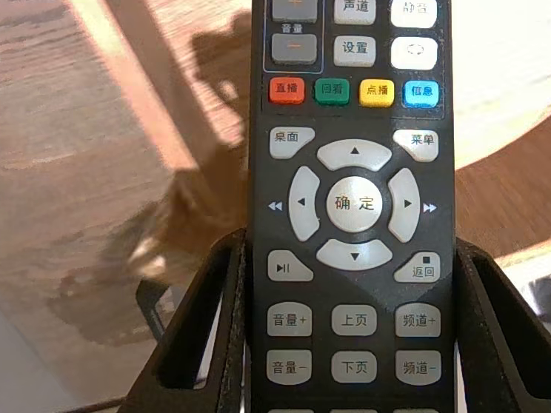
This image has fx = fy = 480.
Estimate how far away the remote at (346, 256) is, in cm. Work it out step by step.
Real size ≈ 4.0 cm
Opposite edges: (251, 256), (452, 256)
Apparent size = 452 - 251 = 201 px
Distance from the camera = focal length * real size / apparent size = 480 * 4.0 / 201 = 9.6 cm
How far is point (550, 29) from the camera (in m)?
0.270
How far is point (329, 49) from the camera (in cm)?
9.7
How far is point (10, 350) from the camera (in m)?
0.966
